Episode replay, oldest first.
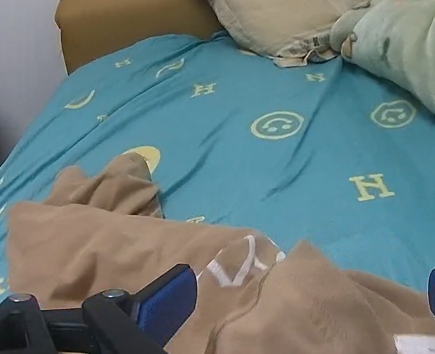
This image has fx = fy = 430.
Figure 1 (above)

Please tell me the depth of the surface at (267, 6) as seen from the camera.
about 0.832 metres
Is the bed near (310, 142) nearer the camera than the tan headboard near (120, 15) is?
yes
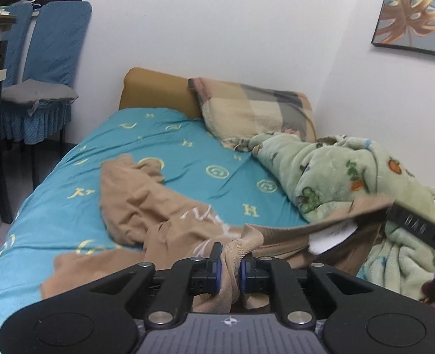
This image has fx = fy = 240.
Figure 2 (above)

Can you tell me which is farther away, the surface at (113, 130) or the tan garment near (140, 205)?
the surface at (113, 130)
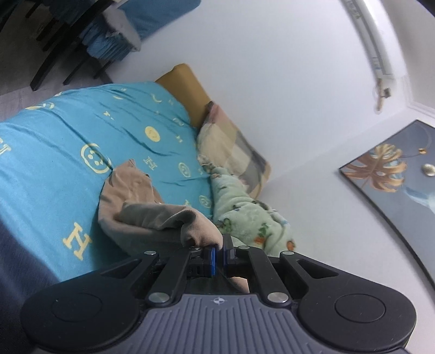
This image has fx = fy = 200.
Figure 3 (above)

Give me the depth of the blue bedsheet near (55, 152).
about 0.272 metres
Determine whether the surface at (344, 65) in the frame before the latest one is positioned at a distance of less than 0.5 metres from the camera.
no
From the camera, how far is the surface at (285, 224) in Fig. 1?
about 0.390 metres
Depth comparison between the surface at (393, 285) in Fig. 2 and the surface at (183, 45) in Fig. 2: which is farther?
the surface at (183, 45) in Fig. 2
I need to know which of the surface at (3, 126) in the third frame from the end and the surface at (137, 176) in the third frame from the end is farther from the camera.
the surface at (3, 126) in the third frame from the end
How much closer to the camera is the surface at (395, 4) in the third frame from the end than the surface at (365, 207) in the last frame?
0.327 metres
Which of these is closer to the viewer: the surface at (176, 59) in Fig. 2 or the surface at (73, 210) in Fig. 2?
the surface at (73, 210) in Fig. 2
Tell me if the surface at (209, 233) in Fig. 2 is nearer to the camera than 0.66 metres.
yes
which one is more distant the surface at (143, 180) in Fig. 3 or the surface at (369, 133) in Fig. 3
the surface at (369, 133) in Fig. 3
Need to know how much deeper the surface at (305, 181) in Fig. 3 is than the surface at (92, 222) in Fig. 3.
about 1.139 metres
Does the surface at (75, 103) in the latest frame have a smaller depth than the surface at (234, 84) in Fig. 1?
yes
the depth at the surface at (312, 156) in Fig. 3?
about 1.564 metres
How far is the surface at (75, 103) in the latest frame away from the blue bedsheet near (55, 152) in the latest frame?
about 0.181 metres
